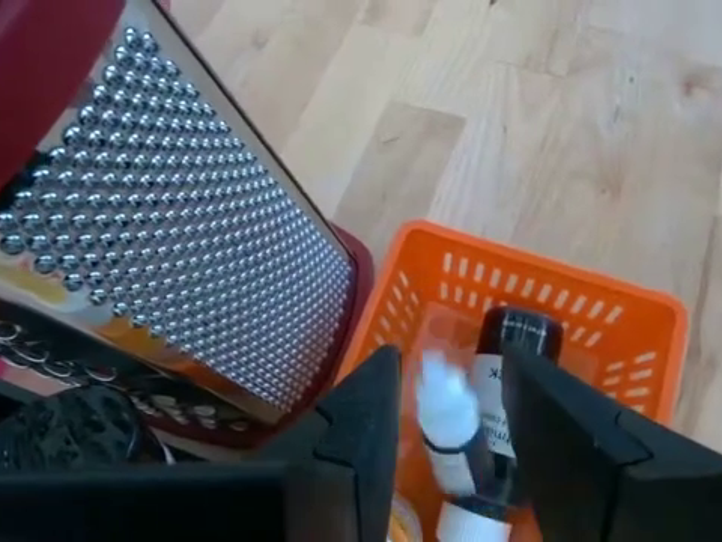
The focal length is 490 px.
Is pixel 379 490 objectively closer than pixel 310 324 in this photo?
Yes

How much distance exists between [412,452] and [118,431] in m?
0.124

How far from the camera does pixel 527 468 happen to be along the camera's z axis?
0.283 feet

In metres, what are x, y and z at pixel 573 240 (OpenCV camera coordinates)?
(0.109, -0.016, 0.241)

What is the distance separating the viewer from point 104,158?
0.094 metres

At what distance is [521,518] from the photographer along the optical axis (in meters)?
0.191

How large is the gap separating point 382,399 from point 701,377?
0.660ft

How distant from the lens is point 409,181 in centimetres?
26.9

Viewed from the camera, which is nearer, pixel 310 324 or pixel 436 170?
pixel 310 324

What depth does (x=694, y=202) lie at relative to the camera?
0.238 m

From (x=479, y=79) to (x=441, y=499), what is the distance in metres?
0.231

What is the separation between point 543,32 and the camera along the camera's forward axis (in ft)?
0.965

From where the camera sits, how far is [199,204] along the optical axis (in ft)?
0.394

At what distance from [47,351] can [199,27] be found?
0.291 m

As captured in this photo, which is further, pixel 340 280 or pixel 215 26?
pixel 215 26

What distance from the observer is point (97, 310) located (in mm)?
105

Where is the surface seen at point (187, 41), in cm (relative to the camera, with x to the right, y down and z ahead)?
(-3.8, -5.0, 11.0)
